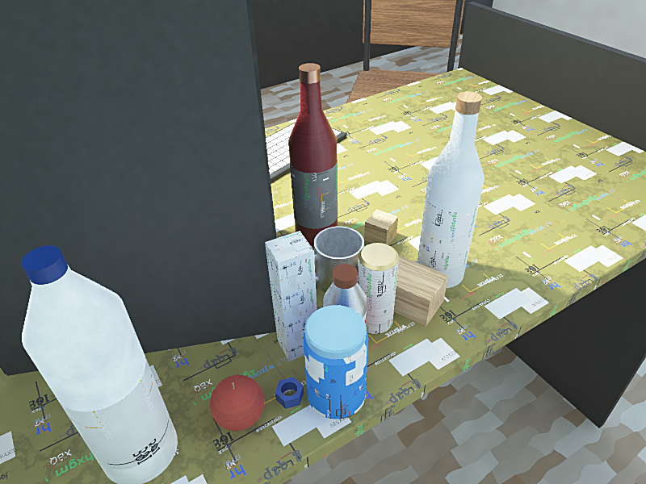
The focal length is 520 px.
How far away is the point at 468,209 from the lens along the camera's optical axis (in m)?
0.710

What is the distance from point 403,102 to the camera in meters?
1.300

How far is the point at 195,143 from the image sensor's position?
53.5cm

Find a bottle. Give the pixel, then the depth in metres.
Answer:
[453, 196], 0.693 metres

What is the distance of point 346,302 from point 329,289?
3.0 cm

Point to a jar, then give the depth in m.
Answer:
[336, 360], 0.563 m

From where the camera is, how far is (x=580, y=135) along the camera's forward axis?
1153 mm

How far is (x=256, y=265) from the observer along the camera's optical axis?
0.659 metres

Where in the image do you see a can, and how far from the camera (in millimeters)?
[378, 285], 672 millimeters

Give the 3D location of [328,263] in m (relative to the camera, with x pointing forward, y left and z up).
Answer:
(0.760, -0.008, -0.032)

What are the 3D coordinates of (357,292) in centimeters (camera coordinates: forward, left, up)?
(62.5, -4.2, -6.1)

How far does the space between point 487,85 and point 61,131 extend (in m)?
1.145

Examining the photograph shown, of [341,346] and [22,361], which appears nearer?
[341,346]

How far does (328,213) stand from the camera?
33.53 inches

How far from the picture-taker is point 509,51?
129.6 cm

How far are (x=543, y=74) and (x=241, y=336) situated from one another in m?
0.977

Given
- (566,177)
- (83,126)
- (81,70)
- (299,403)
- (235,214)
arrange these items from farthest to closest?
1. (566,177)
2. (299,403)
3. (235,214)
4. (83,126)
5. (81,70)

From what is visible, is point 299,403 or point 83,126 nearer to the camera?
point 83,126

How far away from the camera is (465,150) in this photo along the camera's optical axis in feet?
2.198

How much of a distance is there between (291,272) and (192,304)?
163 millimetres
